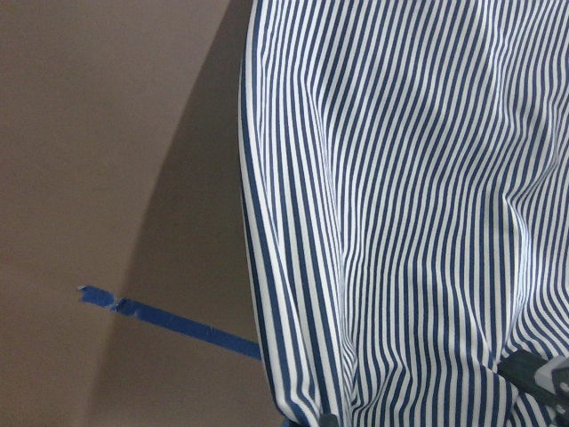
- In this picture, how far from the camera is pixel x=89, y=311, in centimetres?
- ~25.1 centimetres.
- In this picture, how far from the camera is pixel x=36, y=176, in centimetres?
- ~24.3 centimetres.
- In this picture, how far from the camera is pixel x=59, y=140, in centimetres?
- ~24.5 centimetres.
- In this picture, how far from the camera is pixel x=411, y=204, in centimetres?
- ~29.9 centimetres.
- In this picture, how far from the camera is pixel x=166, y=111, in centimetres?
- ~25.6 centimetres.
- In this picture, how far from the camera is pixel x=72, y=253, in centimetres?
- ~24.7 centimetres.
